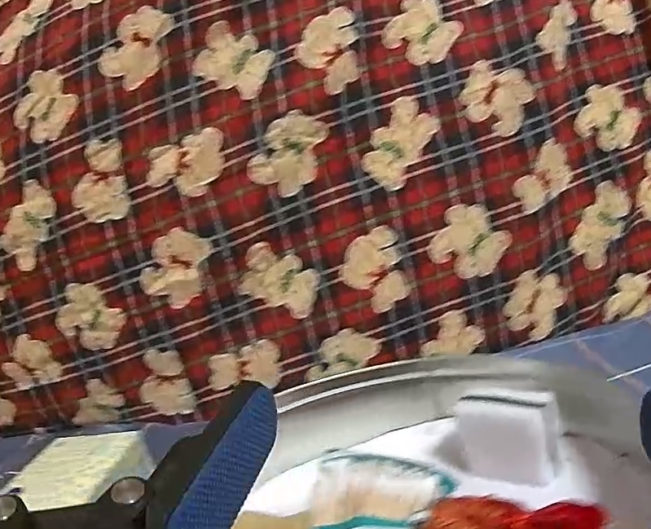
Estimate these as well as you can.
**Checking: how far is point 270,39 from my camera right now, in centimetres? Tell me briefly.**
Point 270,39 sits 43.7 centimetres from the camera.

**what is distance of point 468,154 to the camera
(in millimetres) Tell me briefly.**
The distance between the lens and point 468,154 is 458 millimetres.

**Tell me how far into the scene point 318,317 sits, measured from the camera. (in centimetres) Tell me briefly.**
From the lens, point 318,317 is about 48.9 centimetres away.

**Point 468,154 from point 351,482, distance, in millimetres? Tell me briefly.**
A straight line from point 468,154 to point 351,482 would be 338 millimetres long.

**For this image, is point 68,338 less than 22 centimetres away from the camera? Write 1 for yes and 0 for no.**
0

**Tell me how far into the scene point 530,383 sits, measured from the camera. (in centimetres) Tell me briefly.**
The distance from the camera to point 530,383 is 31.1 centimetres.

